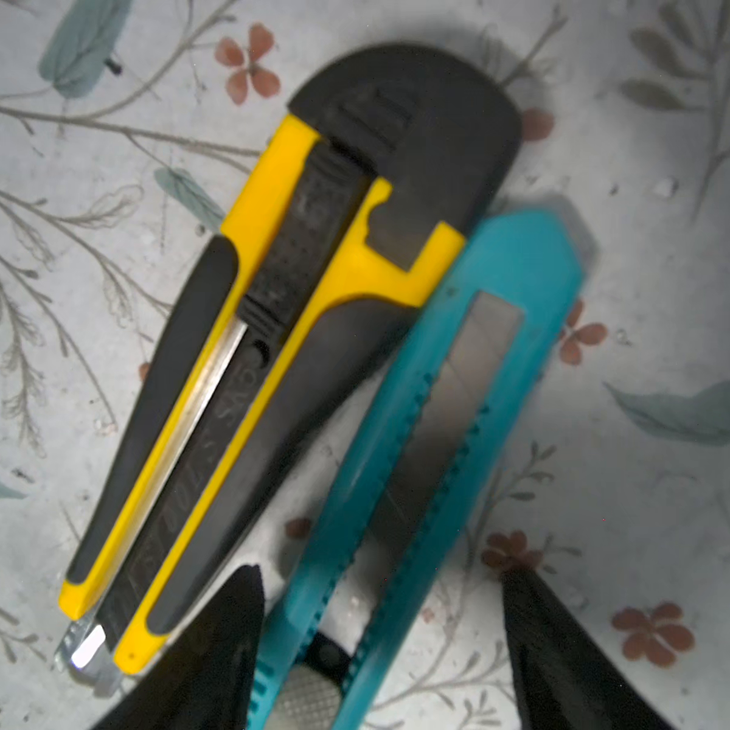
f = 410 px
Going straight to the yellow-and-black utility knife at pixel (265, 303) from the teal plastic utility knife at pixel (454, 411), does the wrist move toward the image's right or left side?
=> left
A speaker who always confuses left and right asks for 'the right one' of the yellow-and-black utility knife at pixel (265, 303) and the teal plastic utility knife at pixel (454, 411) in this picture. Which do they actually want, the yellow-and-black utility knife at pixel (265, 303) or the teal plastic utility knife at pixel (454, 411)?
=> the yellow-and-black utility knife
